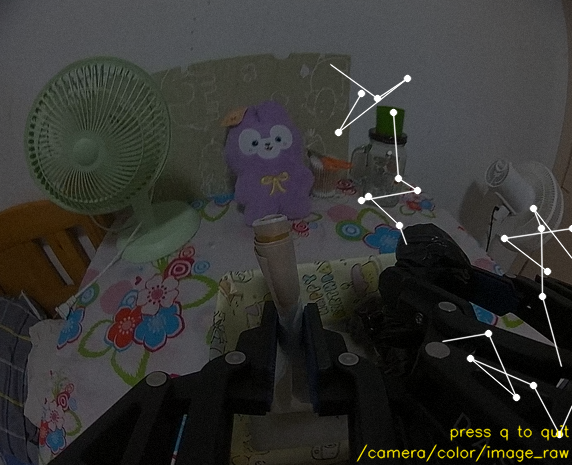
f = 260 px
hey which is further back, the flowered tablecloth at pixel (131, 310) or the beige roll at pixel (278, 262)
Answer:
The flowered tablecloth.
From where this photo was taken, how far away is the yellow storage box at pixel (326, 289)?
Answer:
23 cm.
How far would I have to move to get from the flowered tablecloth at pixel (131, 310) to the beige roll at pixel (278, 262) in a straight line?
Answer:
31 cm.
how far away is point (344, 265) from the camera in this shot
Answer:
22 cm.
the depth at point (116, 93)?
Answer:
21 cm.
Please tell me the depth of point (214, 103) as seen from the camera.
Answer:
43 cm.
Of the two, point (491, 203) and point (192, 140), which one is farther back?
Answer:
Point (491, 203).
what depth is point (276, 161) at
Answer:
41 cm.
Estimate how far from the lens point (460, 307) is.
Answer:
7 cm.
